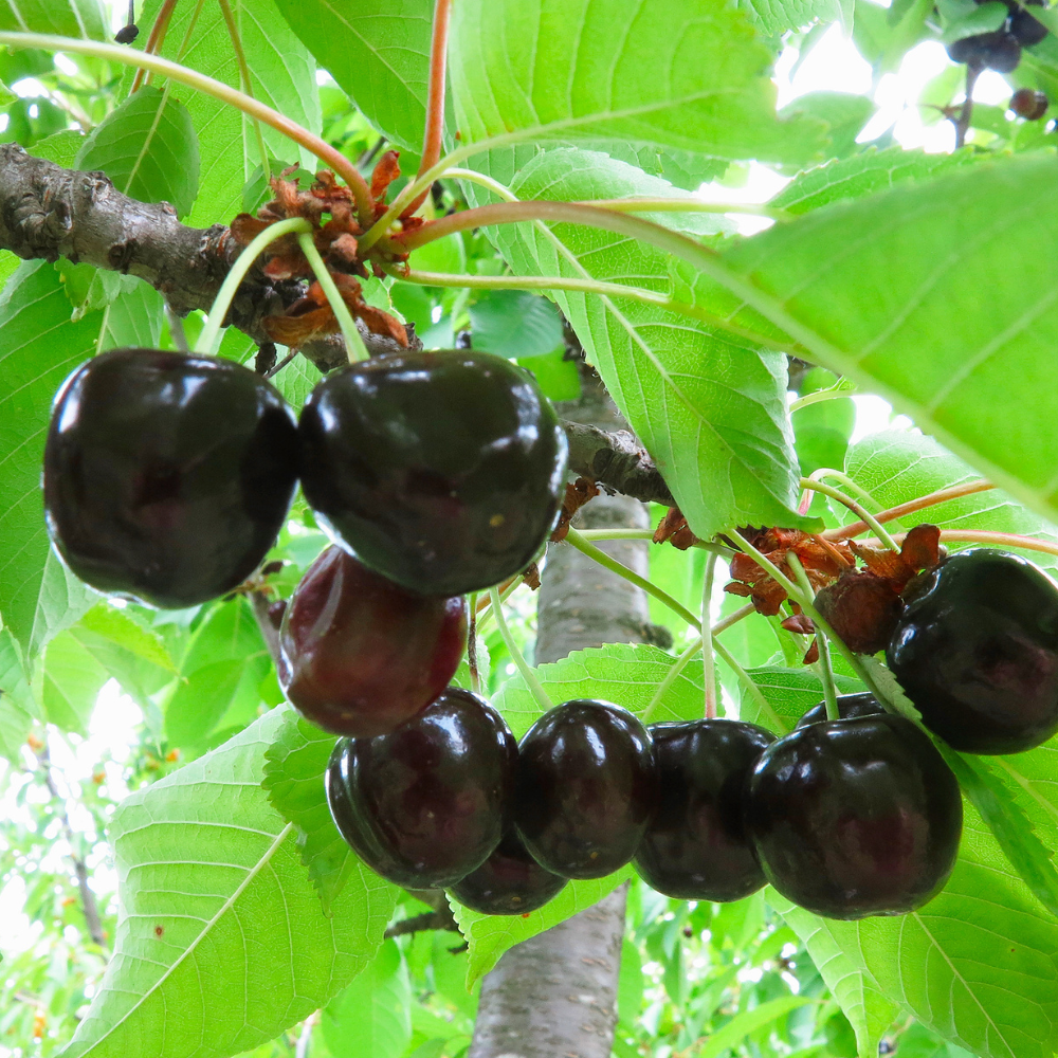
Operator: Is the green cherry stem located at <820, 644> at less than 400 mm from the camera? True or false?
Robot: true
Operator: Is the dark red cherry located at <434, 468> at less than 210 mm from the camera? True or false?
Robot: true
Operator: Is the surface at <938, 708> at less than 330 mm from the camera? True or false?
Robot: true
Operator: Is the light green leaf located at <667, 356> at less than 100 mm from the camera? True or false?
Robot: false
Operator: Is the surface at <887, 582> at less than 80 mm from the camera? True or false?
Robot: false
